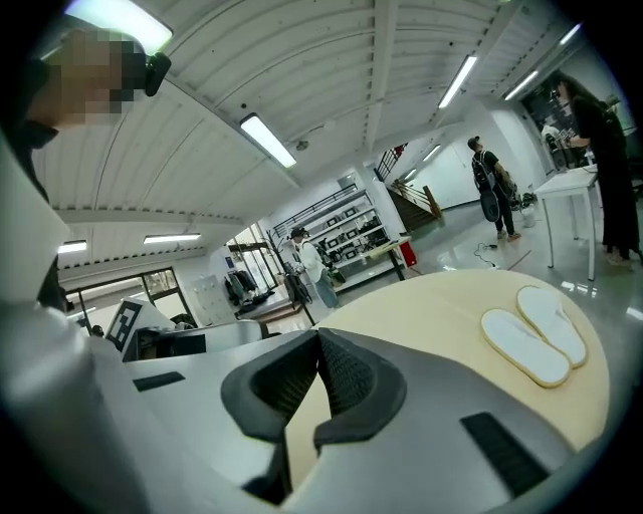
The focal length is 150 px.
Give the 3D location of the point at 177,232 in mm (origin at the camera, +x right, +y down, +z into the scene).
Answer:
(-3362, -547, 2843)

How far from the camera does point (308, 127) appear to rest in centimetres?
209.4

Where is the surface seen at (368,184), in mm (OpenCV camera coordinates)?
(1219, -1738, 3419)

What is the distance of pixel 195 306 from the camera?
3477mm

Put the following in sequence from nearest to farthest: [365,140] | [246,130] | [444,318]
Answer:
[444,318]
[246,130]
[365,140]

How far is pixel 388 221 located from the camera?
134.14 inches

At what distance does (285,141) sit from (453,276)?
9.324 feet

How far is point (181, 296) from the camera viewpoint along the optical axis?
3.54 m

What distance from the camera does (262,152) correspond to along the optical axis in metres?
1.97

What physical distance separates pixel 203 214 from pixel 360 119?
3868 millimetres

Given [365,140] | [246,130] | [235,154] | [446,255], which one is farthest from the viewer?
[365,140]

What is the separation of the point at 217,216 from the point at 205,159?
2.00 metres

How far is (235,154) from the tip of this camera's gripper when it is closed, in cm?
275.7

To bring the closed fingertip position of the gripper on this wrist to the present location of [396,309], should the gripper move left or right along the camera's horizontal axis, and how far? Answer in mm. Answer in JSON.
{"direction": "right", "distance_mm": 358}

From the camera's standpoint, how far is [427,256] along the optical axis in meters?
2.87

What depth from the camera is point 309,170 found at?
3498 mm

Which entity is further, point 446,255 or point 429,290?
point 446,255

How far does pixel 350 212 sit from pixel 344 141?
1.59 m

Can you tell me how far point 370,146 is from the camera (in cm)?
306.3

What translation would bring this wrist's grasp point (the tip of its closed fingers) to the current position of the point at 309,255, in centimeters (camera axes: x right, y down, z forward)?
(-13.2, -4.9, 240.2)

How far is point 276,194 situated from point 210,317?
3999 mm

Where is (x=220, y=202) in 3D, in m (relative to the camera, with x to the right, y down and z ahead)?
(-2.156, -1.172, 2.927)

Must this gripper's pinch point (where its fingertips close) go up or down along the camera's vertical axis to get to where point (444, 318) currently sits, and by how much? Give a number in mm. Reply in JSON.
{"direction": "down", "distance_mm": 167}

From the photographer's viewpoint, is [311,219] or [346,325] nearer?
[346,325]

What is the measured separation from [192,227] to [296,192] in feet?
9.21

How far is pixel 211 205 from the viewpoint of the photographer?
284.2 cm

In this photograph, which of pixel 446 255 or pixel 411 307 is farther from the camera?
pixel 446 255
